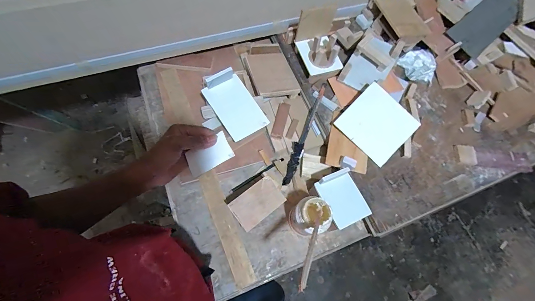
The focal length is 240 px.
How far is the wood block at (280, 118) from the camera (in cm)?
69.1
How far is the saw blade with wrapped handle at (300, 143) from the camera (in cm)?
66.5
